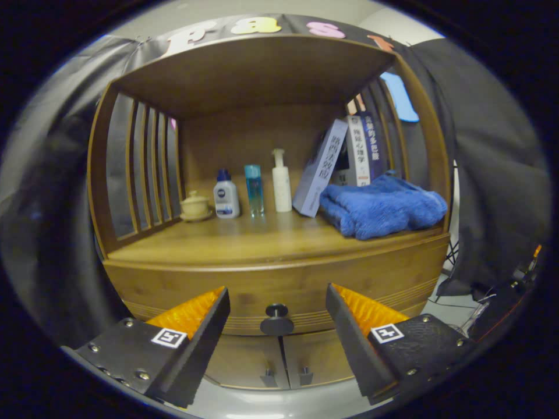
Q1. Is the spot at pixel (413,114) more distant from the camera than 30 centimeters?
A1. Yes

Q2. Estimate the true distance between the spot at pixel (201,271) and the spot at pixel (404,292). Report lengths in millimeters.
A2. Somewhere around 279 millimeters.

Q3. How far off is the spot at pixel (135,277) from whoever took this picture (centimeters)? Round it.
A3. The depth is 19 centimeters.

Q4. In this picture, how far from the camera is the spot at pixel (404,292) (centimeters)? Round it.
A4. It's 21 centimeters away.

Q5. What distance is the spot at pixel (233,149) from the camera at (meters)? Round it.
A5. 0.55 meters, roughly.

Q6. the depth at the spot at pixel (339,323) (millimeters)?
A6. The depth is 100 millimeters.

